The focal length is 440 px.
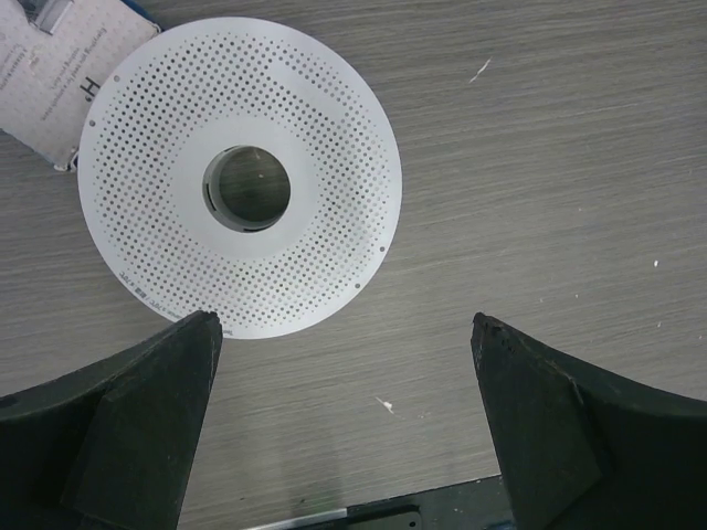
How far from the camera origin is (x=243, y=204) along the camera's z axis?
1.101 ft

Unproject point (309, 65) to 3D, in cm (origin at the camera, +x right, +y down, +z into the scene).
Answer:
(-2.7, -12.0, 25.8)

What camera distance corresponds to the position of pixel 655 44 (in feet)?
1.14

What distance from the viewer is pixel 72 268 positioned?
1.086 ft

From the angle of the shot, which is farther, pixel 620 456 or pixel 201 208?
pixel 201 208

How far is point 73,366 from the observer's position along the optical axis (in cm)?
34.8

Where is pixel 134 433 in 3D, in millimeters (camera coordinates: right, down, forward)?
(-46, 35, 90)

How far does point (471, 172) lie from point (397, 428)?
0.24 metres

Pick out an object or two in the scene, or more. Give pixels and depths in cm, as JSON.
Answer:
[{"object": "white printed box", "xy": [55, 65], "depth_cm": 27.1}]

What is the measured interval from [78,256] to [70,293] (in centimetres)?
3.1

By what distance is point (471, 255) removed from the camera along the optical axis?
1.211ft

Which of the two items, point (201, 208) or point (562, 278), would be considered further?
point (562, 278)

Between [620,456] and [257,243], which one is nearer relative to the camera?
[620,456]

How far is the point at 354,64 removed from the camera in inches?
12.73

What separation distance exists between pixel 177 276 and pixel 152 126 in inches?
3.64

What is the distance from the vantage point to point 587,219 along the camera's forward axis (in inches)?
14.78

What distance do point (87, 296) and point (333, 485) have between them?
0.887ft

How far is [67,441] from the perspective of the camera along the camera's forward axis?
6.9 centimetres
